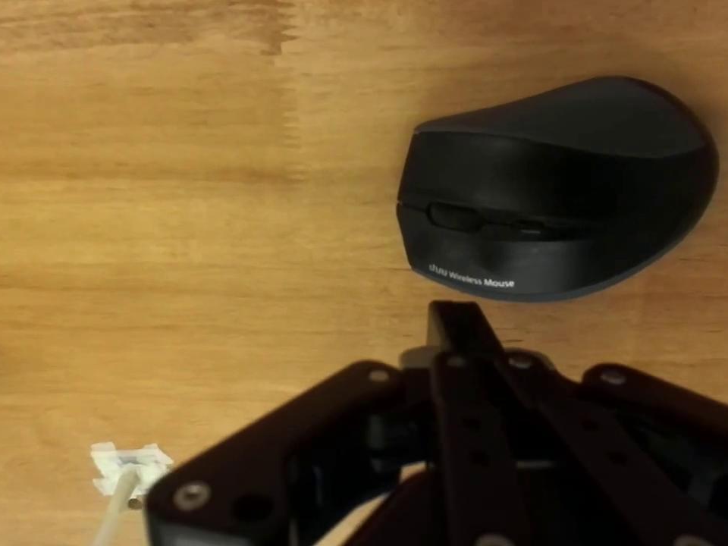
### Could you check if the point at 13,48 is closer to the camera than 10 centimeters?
No.

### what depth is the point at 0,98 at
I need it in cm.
Roughly 19.9 centimeters from the viewpoint.

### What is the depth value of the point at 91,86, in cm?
19.5 centimeters from the camera.

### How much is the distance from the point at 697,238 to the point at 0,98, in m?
Best guess: 0.259 meters.

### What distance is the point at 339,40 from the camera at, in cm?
18.5 centimeters or so.

